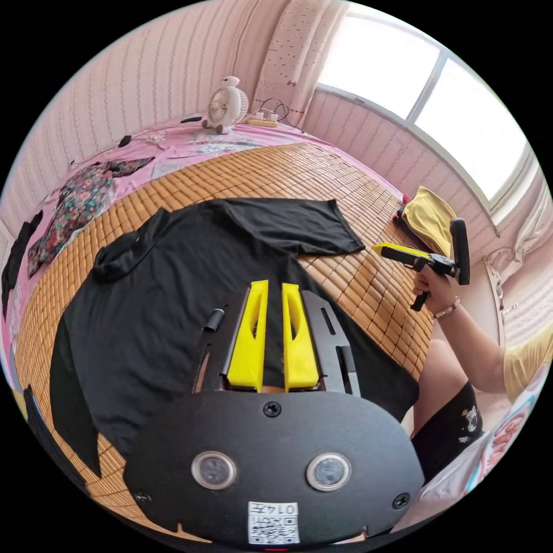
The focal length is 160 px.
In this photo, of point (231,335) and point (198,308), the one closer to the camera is point (231,335).
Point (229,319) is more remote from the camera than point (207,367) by 2.4 cm.
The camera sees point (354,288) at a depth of 28.8 cm.
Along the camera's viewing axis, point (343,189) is 46.4 cm out.
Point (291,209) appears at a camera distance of 35.0 cm.
